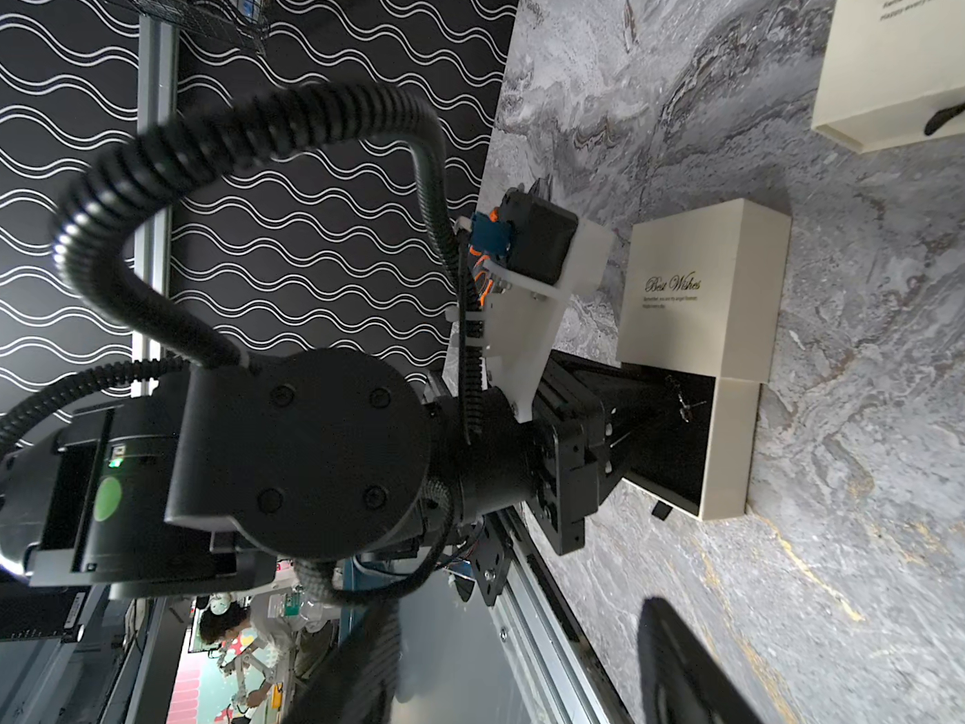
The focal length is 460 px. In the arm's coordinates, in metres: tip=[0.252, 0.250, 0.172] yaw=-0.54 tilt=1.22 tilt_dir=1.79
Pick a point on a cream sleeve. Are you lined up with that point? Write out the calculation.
Cream sleeve: pixel (689, 331)
Spot straight below the gripper: (921, 578)
Offset right in the picture: about -0.064 m
Offset up in the picture: about 0.104 m
Picture right, in the arm's axes = (cos(yaw), sin(yaw)) = (cos(-0.54), sin(-0.54)) = (0.858, -0.514)
Picture up, in the arm's axes = (-sin(yaw), cos(yaw)) = (0.514, 0.858)
Move = offset right * picture right + offset up * picture up = -0.064 * (0.858, -0.514) + 0.104 * (0.514, 0.858) = (-0.001, 0.122) m
Goal = tip + move = (0.252, 0.250) + (-0.001, 0.122) = (0.251, 0.372) m
Distance to move = sqrt((-0.001)^2 + 0.122^2) = 0.122 m
Lined up (within 0.02 m)? 0.122 >= 0.02, so no
